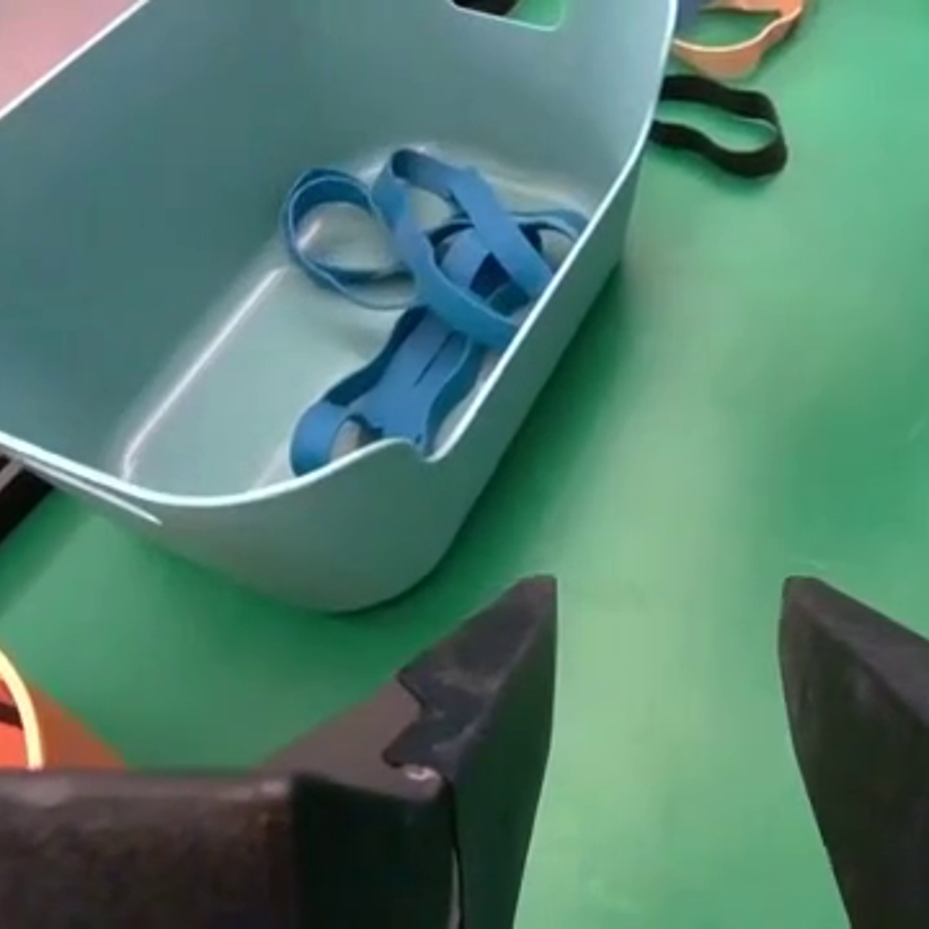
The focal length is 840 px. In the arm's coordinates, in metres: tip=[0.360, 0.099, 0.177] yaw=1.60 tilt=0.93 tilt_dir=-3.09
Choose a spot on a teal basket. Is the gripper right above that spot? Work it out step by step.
Teal basket: pixel (70, 298)
Where the gripper would land: (634, 852)
Error right in the image ≈ -0.204 m
Error up in the image ≈ 0.179 m
Image right, in the arm's axes = (cos(yaw), sin(yaw)) = (cos(1.60), sin(1.60)) = (-0.029, 1.000)
Image up, in the arm's axes = (-sin(yaw), cos(yaw)) = (-1.000, -0.029)
Move = error right × image right + error up × image up = -0.204 × (-0.029, 1.000) + 0.179 × (-1.000, -0.029) = (-0.173, -0.209) m
Goal = tip + move = (0.360, 0.099) + (-0.173, -0.209) = (0.187, -0.110) m
Length of the move = √((-0.173)² + (-0.209)²) = 0.271 m
Lined up (within 0.02 m)? 0.271 ≥ 0.02, so no
